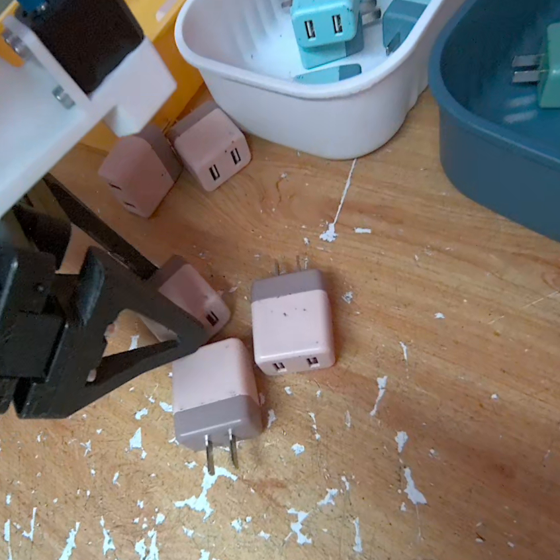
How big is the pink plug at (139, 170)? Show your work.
Real span ≈ 5.0 cm
Edge pixels: (118, 200), (164, 137)
Span in the image = sqrt((164 - 118)^2 + (200 - 137)^2) = 78 px
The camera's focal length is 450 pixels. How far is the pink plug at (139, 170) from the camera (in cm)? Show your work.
Distance = focal length * real span / span in the image = 450 * 5.0 / 78 = 28.8 cm
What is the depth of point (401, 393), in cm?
22.9
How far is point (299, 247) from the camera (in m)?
0.28
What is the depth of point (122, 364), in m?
0.20
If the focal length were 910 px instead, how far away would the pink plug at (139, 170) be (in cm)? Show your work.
Distance = focal length * real span / span in the image = 910 * 5.0 / 78 = 58.3 cm
